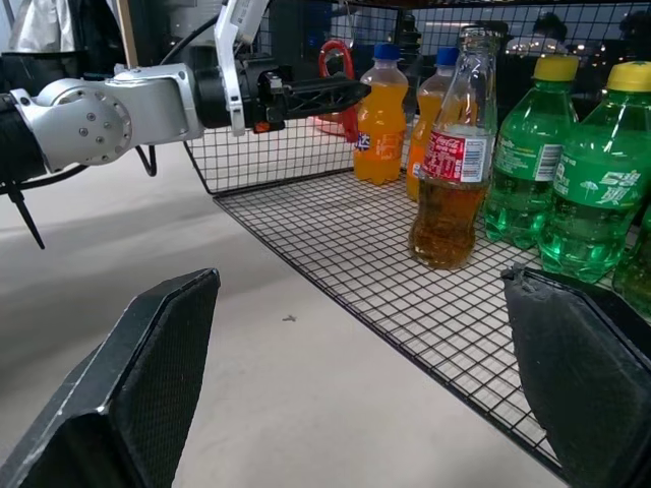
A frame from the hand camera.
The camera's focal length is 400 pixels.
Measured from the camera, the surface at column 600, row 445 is 7cm away.
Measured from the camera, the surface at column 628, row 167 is 27cm away.
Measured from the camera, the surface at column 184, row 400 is 8cm away.
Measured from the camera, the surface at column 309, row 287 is 30cm away.
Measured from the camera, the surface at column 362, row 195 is 47cm away.
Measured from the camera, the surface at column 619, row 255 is 30cm away.
